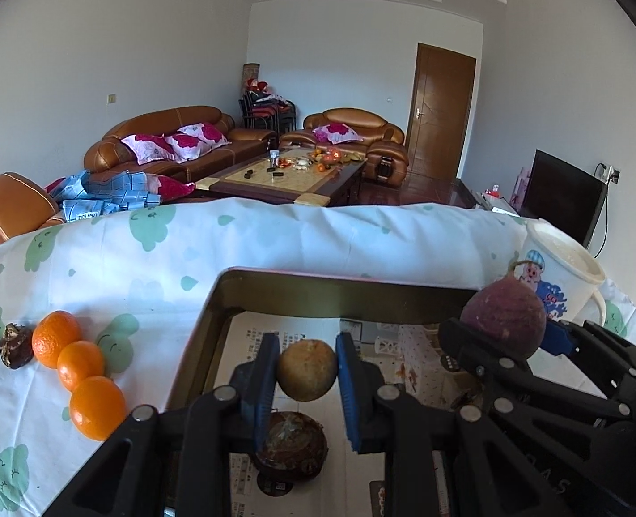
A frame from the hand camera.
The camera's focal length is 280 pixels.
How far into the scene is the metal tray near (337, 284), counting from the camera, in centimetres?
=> 18
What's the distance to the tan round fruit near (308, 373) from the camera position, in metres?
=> 0.10
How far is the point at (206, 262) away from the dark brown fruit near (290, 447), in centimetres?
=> 15
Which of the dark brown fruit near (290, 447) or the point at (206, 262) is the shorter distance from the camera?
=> dark brown fruit near (290, 447)
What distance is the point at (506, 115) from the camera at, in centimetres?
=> 221
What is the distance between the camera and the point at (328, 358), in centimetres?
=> 10
